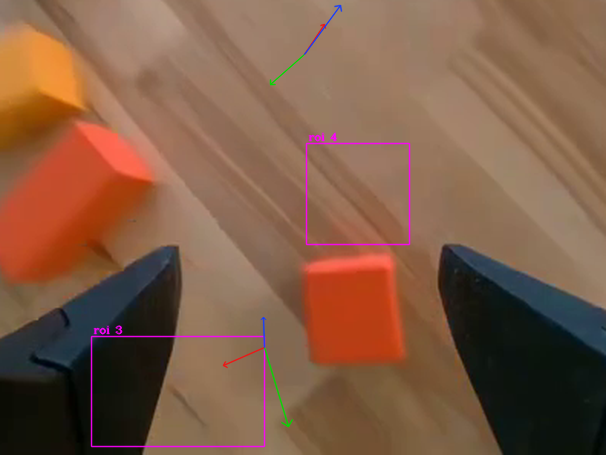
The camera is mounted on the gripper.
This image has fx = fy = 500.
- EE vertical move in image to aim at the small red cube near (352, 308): Down.
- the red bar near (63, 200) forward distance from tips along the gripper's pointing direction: 7 centimetres.
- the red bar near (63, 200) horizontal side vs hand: Left.
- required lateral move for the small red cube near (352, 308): Right.
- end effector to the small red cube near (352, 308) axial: 4 centimetres.
